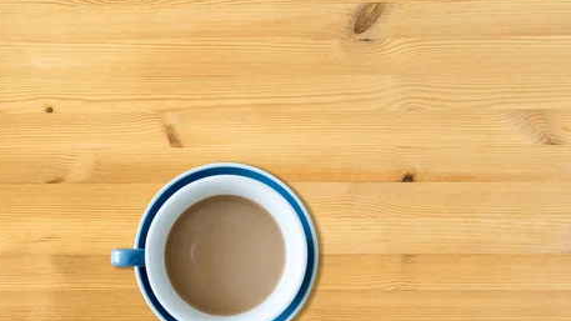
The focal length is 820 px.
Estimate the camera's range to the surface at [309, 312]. 0.646 meters
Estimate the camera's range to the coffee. 0.646 meters
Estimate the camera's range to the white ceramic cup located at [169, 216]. 0.613 meters
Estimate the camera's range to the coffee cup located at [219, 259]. 0.646 meters
